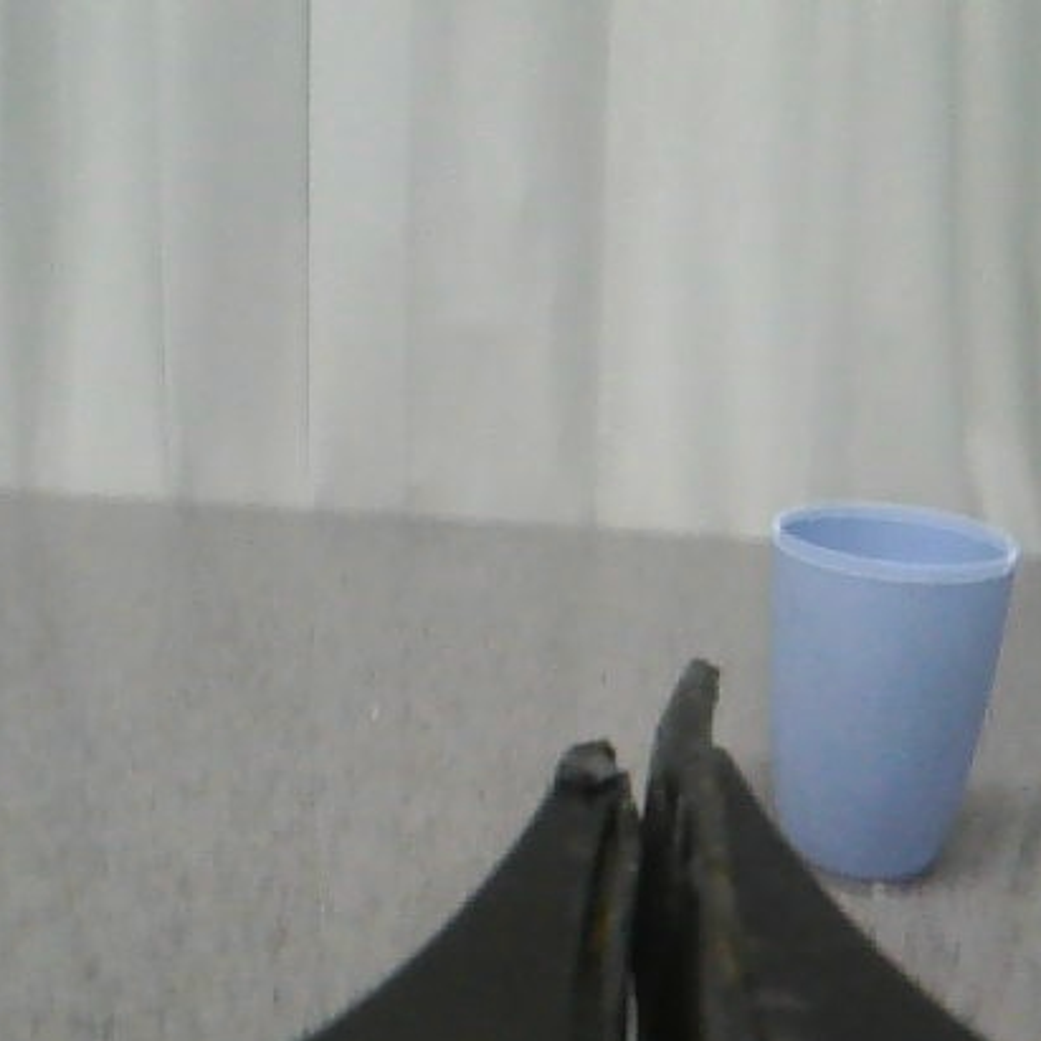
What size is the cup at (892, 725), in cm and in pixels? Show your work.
Physical span ≈ 12.7 cm
Opposite edges: (890, 877), (895, 505)
Span in the image = √((895 - 890)² + (877 - 505)²) = 372 px
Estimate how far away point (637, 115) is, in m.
0.743
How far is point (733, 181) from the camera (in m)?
0.755
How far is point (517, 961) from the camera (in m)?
0.079
